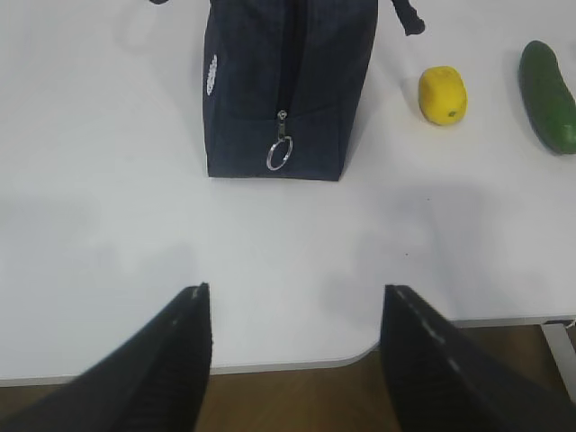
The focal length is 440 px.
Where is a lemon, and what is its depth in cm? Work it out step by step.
Pixel: (444, 94)
Opposite edges: (443, 66), (443, 125)
Apparent span = 125 − 66 = 59 px
Physical span ≈ 6.8 cm
Distance from the camera = focal length × physical span ÷ apparent span = 440 × 6.8 ÷ 59 = 50.7 cm
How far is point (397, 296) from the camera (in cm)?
10.7
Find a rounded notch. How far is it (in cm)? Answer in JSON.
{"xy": [360, 354], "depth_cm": 34.3}
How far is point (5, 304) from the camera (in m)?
0.347
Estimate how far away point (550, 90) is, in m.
0.480
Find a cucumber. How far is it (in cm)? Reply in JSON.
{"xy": [548, 85], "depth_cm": 48.4}
